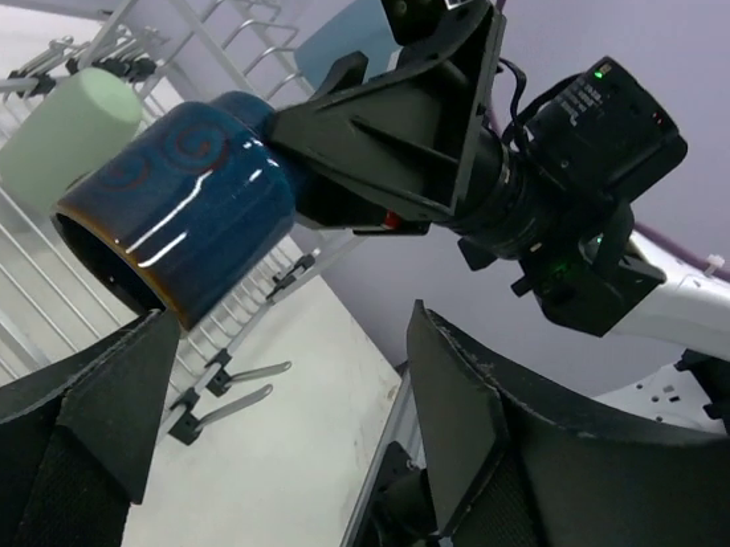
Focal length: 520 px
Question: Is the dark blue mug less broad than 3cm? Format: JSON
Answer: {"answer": false}

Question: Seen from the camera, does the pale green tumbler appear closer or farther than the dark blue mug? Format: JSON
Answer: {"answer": "farther"}

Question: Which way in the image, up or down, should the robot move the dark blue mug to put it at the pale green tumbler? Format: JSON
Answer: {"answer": "up"}

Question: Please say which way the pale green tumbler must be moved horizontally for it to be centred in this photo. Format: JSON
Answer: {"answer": "right"}

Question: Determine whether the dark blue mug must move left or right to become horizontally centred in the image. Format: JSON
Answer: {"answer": "right"}

